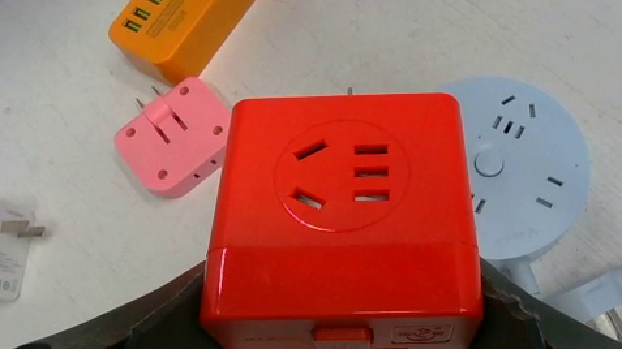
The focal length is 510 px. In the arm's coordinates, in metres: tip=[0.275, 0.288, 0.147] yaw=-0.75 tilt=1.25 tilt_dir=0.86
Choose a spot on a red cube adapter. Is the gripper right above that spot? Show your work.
Red cube adapter: at (343, 257)
Going straight down, the gripper lands at: (350, 262)
Gap right in the image ≈ 0.005 m
Gap up in the image ≈ -0.009 m
Image right, in the arm's axes = (cos(yaw), sin(yaw)) = (cos(-0.75), sin(-0.75)) = (0.732, -0.682)
Image up, in the arm's axes = (-sin(yaw), cos(yaw)) = (0.682, 0.732)
Move = gap right × image right + gap up × image up = 0.005 × (0.732, -0.682) + (-0.009) × (0.682, 0.732) = (-0.002, -0.010) m
Goal = tip + move = (0.275, 0.288) + (-0.002, -0.010) = (0.273, 0.278) m
Distance to move = √((-0.002)² + (-0.010)²) = 0.010 m
Lined up (within 0.02 m)? 0.010 < 0.02, so yes
